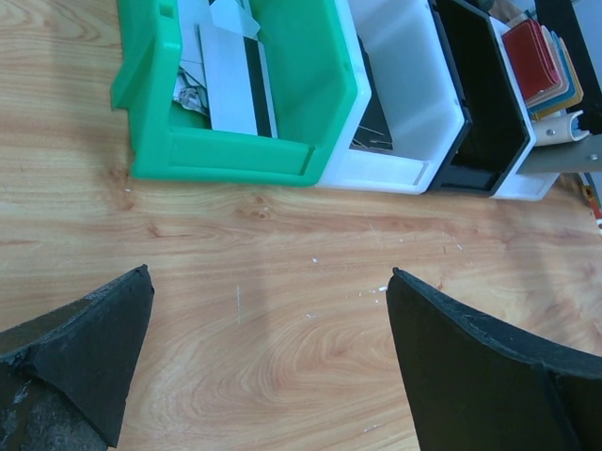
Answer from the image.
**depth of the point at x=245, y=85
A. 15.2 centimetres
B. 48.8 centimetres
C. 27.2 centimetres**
C.

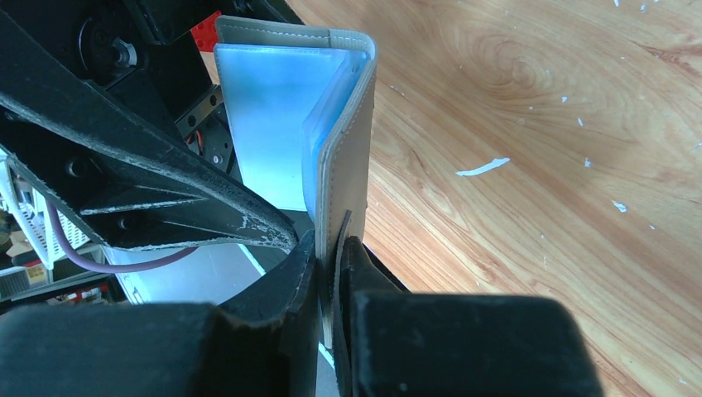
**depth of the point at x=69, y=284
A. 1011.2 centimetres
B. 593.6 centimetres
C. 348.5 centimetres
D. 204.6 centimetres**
C.

